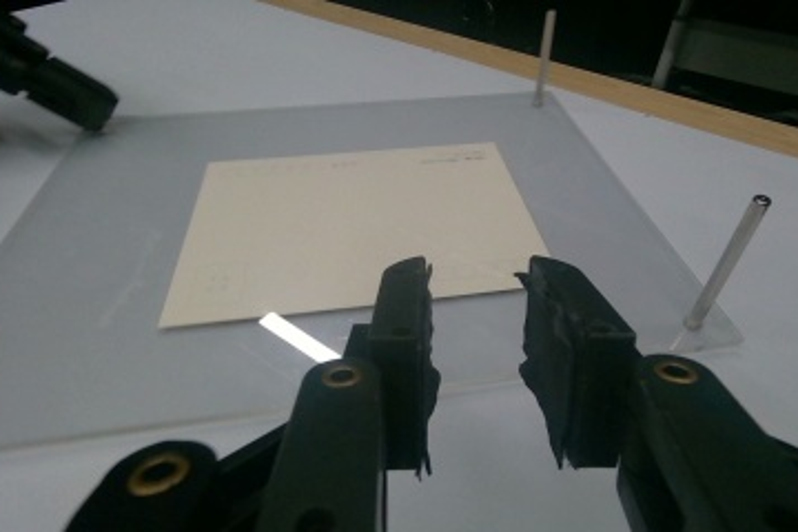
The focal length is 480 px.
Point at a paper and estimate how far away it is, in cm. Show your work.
Pixel: (307, 222)
Edge pixels: (186, 245), (525, 210)
Size in the image = √((525 - 186)² + (245 - 210)²) = 341 px
Physical size ≈ 18.2 cm
Distance = focal length × physical size / size in the image = 480 × 18.2 / 341 = 25.6 cm
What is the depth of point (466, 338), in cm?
20.7
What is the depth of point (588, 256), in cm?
24.8
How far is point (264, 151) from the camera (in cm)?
31.2
